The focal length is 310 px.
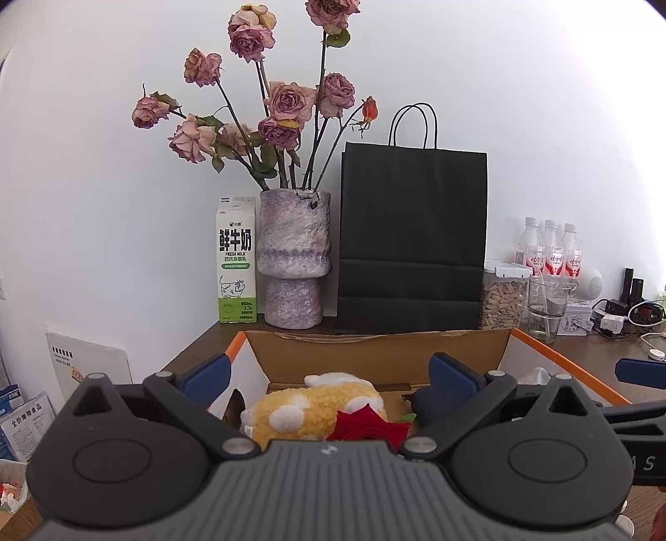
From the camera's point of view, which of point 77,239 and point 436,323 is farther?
point 77,239

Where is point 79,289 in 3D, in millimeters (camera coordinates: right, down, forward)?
(-731, 33, 687)

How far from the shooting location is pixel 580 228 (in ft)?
1.879

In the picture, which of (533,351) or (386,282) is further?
(386,282)

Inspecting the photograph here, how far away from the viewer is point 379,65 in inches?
21.46

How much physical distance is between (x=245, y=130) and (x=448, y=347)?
475 millimetres

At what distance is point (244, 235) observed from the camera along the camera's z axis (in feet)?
1.761

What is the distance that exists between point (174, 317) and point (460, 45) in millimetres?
935

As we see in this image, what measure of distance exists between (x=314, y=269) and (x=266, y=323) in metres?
0.144

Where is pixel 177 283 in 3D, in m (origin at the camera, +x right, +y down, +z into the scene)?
(-0.355, 0.012, 0.659)

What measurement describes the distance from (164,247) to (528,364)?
726mm

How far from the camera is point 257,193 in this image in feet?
2.006

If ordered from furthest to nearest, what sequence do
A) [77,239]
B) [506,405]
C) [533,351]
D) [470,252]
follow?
1. [77,239]
2. [470,252]
3. [533,351]
4. [506,405]

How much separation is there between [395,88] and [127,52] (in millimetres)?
748

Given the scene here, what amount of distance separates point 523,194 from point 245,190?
0.602 m

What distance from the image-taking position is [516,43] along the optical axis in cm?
49.9

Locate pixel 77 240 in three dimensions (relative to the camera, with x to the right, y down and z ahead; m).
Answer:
(-0.715, -0.108, 0.660)

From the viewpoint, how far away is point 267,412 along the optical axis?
0.192 meters

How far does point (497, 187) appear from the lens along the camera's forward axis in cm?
57.7

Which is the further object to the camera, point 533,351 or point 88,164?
point 88,164

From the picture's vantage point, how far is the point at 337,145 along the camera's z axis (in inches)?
22.51

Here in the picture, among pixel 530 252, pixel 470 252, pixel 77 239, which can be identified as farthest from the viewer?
pixel 77 239

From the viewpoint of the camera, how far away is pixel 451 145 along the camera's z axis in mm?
569
